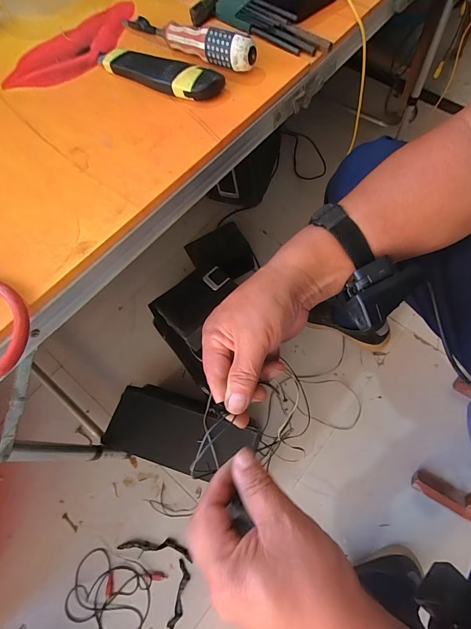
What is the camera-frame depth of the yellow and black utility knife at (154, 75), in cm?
36.1
